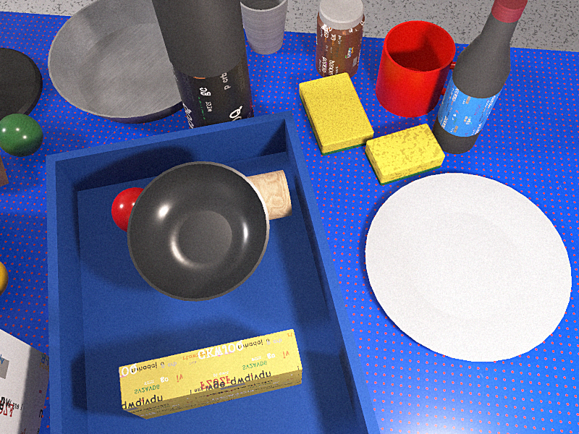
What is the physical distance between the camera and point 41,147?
2.450ft

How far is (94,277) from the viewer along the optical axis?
0.655 meters

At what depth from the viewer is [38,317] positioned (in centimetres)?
63.7

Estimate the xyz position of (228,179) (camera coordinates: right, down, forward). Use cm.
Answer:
(-7.0, -4.2, 62.0)

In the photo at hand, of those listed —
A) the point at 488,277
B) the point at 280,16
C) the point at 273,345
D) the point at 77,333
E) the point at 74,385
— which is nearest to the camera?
the point at 273,345

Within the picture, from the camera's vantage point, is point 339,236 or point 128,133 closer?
point 339,236

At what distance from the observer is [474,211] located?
26.96 inches

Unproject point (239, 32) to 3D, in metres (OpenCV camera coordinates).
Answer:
(-0.053, -0.196, 0.577)

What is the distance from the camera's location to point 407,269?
652mm

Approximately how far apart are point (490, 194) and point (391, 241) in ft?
0.472

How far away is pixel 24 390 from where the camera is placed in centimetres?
55.0

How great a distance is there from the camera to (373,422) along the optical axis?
508mm

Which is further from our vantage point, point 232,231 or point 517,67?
point 517,67

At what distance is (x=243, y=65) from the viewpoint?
2.037ft

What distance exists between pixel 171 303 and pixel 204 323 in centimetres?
4.8

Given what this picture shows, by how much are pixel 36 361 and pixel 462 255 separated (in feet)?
1.626

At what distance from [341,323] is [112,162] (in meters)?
0.344

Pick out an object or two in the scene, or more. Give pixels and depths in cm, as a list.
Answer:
- sponge (335, 113): 73.2 cm
- mug (415, 55): 77.3 cm
- box (210, 375): 51.4 cm
- pan (115, 63): 80.9 cm
